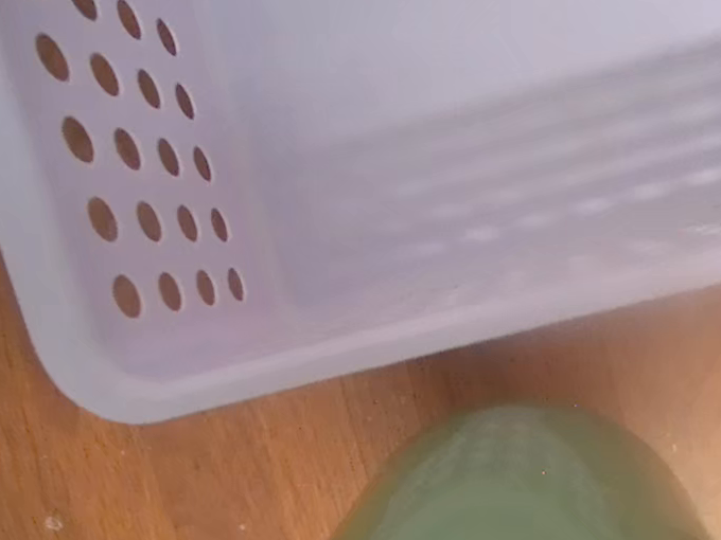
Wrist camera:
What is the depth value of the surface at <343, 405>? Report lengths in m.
Maybe 0.224 m.
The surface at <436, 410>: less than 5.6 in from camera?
no
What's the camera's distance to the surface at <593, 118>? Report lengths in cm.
Somewhere near 19.9 cm.
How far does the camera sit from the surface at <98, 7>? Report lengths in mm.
I'd estimate 185 mm.
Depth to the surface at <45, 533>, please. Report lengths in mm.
Looks like 251 mm.
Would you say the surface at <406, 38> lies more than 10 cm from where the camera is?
yes
